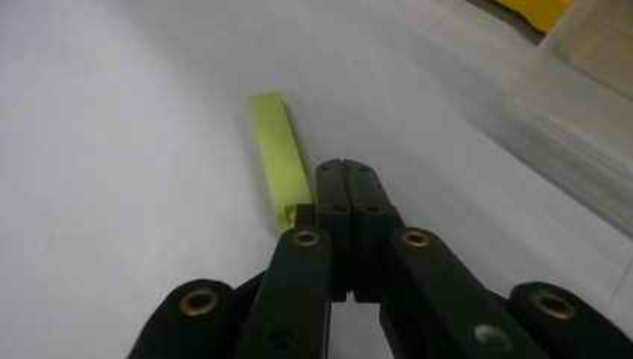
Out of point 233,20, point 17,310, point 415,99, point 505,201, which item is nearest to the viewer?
point 17,310

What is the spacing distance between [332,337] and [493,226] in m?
0.068

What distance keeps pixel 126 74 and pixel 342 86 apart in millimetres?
97

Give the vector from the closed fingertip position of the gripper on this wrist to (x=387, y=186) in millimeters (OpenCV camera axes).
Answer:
(18, -6, 9)

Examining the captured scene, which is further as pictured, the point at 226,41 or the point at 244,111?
the point at 226,41

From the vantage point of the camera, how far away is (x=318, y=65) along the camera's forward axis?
151 millimetres

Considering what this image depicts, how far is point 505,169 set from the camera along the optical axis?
0.413 ft

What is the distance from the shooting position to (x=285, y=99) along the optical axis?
0.140m

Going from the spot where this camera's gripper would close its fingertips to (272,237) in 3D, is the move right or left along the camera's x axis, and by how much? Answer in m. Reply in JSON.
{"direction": "left", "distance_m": 0.024}

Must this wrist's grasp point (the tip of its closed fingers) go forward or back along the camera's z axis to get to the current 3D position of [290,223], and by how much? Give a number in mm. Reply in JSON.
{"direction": "back", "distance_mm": 21}

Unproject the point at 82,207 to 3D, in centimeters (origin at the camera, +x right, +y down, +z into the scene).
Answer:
(-8.2, 0.9, 11.3)

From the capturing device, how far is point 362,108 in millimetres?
139

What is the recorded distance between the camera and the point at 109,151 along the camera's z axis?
0.125m

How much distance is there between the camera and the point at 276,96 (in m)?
0.127

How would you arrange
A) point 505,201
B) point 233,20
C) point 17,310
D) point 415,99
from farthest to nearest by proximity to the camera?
point 233,20 > point 415,99 > point 505,201 > point 17,310

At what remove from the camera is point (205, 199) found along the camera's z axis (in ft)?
0.382

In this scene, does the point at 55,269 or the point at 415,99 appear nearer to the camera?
the point at 55,269

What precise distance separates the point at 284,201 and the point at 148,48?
11.6 centimetres

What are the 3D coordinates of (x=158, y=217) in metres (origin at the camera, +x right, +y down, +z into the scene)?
(-0.054, 0.013, 0.113)

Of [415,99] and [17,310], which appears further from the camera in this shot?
[415,99]

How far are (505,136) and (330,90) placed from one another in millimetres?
76

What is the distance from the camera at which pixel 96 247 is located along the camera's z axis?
10.7 centimetres

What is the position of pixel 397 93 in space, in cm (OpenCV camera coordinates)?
(3.7, -3.9, 14.4)

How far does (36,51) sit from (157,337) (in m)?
0.167

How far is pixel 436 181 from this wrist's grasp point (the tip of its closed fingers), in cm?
3.9

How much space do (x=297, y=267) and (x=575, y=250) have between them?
105mm

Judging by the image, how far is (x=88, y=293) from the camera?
0.100 meters
